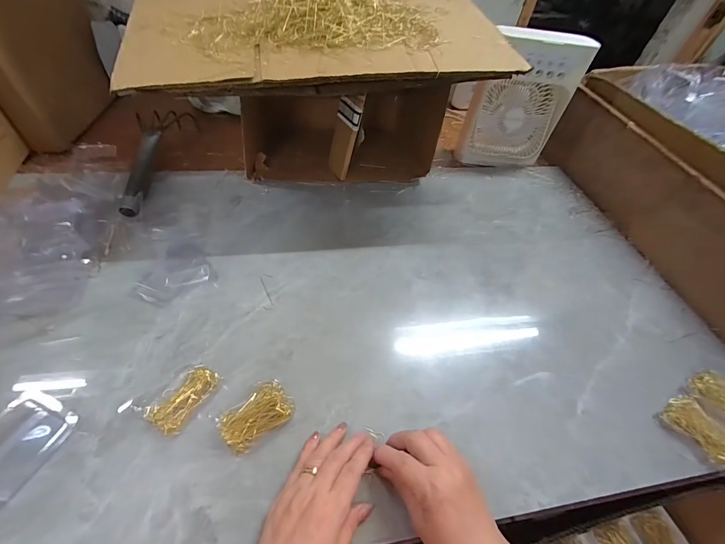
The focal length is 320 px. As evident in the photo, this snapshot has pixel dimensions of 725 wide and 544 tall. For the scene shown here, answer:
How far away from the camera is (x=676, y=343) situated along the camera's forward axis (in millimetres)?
480

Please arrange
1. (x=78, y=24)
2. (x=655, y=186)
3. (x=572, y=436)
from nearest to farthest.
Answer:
(x=572, y=436) < (x=655, y=186) < (x=78, y=24)

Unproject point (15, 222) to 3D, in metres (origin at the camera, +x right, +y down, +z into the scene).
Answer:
(-0.475, -0.067, 0.440)

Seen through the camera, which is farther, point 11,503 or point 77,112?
point 77,112

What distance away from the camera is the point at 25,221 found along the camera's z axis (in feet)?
1.463

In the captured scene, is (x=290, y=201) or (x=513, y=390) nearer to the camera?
(x=513, y=390)

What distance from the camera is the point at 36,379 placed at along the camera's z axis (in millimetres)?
361

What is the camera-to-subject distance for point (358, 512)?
0.302 meters

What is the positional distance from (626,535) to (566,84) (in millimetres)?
788

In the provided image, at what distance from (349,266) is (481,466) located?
0.307 meters

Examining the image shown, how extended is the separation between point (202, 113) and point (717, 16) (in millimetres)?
1608

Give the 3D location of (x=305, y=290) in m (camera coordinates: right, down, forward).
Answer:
(-0.083, 0.027, 0.468)

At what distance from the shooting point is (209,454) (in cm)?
32.7

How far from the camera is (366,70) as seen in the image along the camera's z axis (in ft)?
1.347

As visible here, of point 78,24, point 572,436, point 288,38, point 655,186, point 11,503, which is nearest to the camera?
point 11,503

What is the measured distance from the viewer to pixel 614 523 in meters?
0.484

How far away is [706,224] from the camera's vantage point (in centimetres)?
52.3

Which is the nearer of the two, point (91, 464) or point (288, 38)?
point (91, 464)

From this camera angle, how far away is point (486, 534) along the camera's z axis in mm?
271

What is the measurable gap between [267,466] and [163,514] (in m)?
0.096

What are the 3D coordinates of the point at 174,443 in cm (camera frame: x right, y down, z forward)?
(-19.4, 17.7, 33.1)

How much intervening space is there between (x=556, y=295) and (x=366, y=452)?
0.381 metres

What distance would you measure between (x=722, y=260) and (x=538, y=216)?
0.884ft
